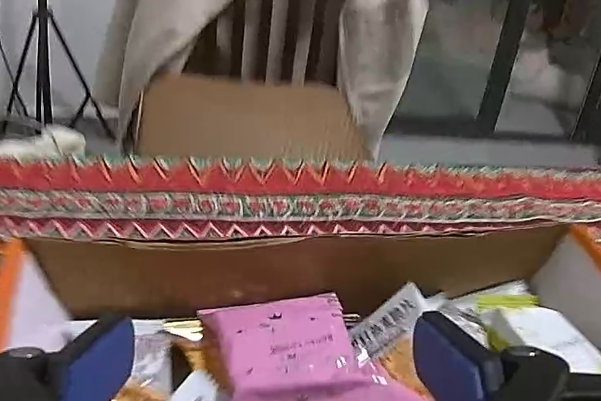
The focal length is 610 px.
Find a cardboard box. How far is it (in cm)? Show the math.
Position in the image: (188, 115)
Edge pixels: (138, 114), (353, 120)
Size in the image = √((353 − 138)² + (120 − 114)²) = 215 px
Physical size ≈ 37.6 cm
Distance = focal length × physical size / size in the image = 610 × 37.6 / 215 = 106.7 cm
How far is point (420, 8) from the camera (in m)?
1.09
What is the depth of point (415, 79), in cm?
215.8
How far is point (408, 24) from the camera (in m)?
1.09
